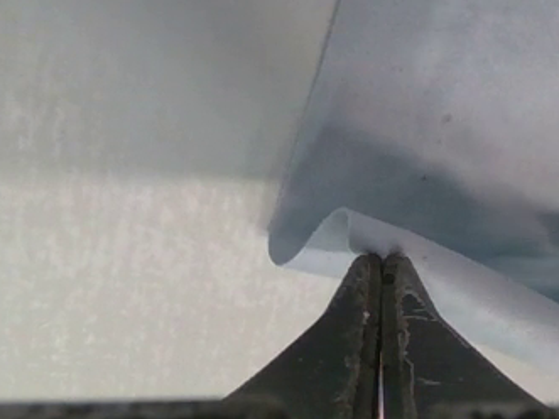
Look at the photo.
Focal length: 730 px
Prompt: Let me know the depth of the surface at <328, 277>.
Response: Somewhere near 18.1 centimetres.

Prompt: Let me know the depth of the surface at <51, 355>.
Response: Somewhere near 17.6 centimetres.

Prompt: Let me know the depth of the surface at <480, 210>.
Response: Somewhere near 17.9 centimetres.

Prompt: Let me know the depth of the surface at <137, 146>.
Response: Somewhere near 15.0 centimetres.

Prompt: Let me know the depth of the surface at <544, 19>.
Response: Somewhere near 15.2 centimetres.

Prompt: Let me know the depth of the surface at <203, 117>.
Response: Somewhere near 14.9 centimetres.

